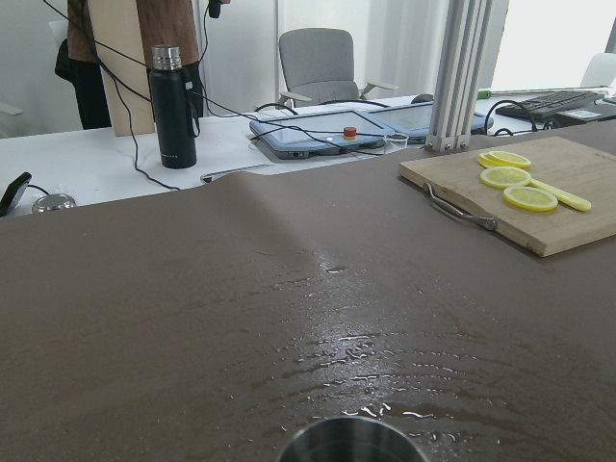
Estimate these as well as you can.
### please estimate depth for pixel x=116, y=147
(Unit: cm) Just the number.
99.5

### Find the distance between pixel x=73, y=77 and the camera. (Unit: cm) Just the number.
136.9

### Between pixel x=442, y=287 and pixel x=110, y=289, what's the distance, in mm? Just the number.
290

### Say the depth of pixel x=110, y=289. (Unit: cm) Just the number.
38.5

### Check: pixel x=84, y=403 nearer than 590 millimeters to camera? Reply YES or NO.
YES

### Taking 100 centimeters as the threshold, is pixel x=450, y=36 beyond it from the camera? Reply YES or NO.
NO

